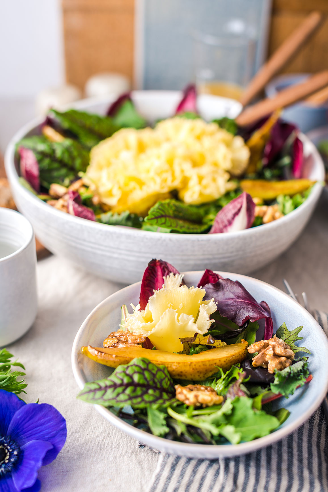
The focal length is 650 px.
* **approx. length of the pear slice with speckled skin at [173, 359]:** 10.0 centimetres.
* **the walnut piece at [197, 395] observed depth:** 38.5 centimetres.
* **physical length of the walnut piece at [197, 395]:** 2.9 centimetres.
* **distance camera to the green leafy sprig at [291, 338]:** 42.4 centimetres.
